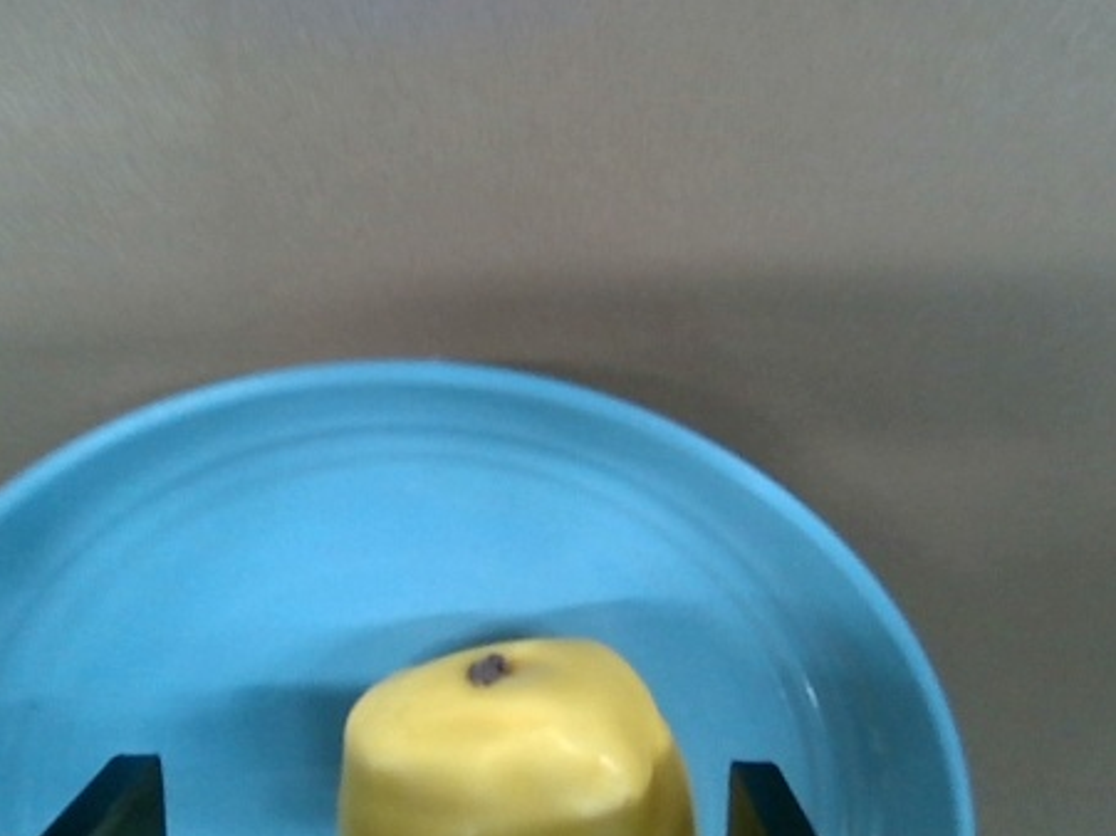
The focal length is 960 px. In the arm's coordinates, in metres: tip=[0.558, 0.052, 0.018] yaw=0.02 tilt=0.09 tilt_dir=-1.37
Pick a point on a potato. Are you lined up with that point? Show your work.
Potato: at (518, 827)
Going straight down, the gripper lands at: (455, 782)
Offset right in the picture: about 0.010 m
Offset up in the picture: about 0.005 m (as if seen from straight overhead; perspective puts the point's pixel below the landing spot)
Picture right, in the arm's axes = (cos(yaw), sin(yaw)) = (cos(0.02), sin(0.02)) = (1.000, 0.020)
Picture up, in the arm's axes = (-sin(yaw), cos(yaw)) = (-0.020, 1.000)
Move = offset right * picture right + offset up * picture up = 0.010 * (1.000, 0.020) + 0.005 * (-0.020, 1.000) = (0.010, 0.005) m
New position = tip + move = (0.558, 0.052) + (0.010, 0.005) = (0.568, 0.057) m
Distance to move = sqrt(0.010^2 + 0.005^2) = 0.011 m
Lined up (within 0.02 m)? 0.011 < 0.02, so yes
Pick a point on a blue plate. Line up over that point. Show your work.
Blue plate: at (92, 580)
Going straight down, the gripper lands at: (455, 782)
Offset right in the picture: about -0.064 m
Offset up in the picture: about 0.032 m
Picture right, in the arm's axes = (cos(yaw), sin(yaw)) = (cos(0.02), sin(0.02)) = (1.000, 0.020)
Picture up, in the arm's axes = (-sin(yaw), cos(yaw)) = (-0.020, 1.000)
Move = offset right * picture right + offset up * picture up = -0.064 * (1.000, 0.020) + 0.032 * (-0.020, 1.000) = (-0.065, 0.031) m
New position = tip + move = (0.558, 0.052) + (-0.065, 0.031) = (0.493, 0.083) m
Distance to move = sqrt((-0.065)^2 + 0.031^2) = 0.072 m
Lined up to begin with (within 0.02 m)? 0.072 >= 0.02, so no
